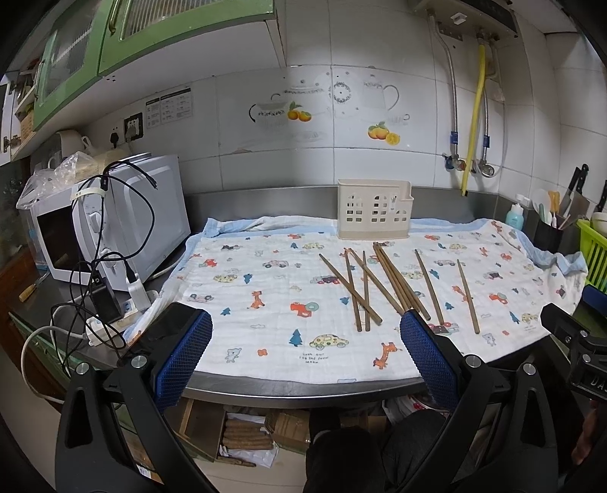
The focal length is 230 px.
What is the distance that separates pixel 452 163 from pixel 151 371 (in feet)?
2.658

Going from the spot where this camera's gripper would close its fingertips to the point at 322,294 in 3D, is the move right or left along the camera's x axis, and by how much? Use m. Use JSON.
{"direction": "right", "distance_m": 0.029}

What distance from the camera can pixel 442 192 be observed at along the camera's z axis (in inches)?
25.55

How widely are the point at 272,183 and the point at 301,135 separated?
16.1 centimetres

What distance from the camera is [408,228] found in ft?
1.899

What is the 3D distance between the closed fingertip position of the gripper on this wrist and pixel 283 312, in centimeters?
23.7

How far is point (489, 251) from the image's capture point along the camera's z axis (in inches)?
19.26

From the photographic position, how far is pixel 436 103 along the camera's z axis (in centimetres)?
54.2

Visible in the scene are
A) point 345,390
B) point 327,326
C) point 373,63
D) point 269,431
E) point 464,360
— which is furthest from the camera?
point 269,431

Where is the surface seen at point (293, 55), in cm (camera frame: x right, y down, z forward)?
(-3.4, -52.6, 49.0)

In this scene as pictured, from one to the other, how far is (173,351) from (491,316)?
1.438ft

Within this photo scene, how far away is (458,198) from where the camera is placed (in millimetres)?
654

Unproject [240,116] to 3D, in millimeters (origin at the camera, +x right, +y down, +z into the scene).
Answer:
(-185, -362, 568)

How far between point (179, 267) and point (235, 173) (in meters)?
0.323

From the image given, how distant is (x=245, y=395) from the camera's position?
0.748 feet

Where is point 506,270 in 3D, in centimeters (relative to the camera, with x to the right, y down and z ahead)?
(48.0, 6.0, 40.5)

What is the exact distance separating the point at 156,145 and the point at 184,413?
988 millimetres

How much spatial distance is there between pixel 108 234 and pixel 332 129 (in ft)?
1.966

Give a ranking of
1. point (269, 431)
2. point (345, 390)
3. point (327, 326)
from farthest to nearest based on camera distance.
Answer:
1. point (269, 431)
2. point (327, 326)
3. point (345, 390)

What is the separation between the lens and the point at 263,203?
25.73 inches

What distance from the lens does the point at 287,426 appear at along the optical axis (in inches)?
24.34

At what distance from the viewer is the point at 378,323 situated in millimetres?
324

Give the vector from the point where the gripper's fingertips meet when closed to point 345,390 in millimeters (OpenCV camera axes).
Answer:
(46, 134, 102)

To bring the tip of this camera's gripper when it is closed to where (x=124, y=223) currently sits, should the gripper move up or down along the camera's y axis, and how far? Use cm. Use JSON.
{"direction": "up", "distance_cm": 7.7}

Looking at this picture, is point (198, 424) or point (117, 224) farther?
point (198, 424)

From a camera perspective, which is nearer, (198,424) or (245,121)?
(245,121)
